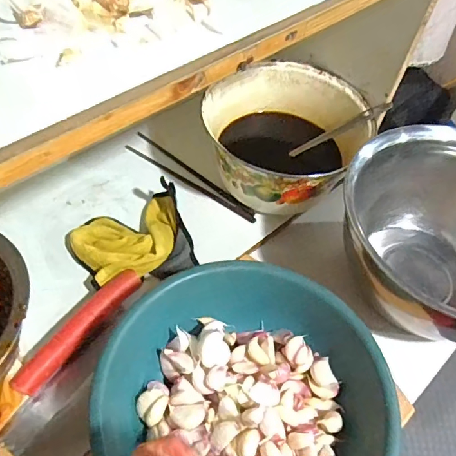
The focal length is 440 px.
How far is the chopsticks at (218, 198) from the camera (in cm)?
68.5
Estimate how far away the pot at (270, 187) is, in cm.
65.4
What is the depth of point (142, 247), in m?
0.559
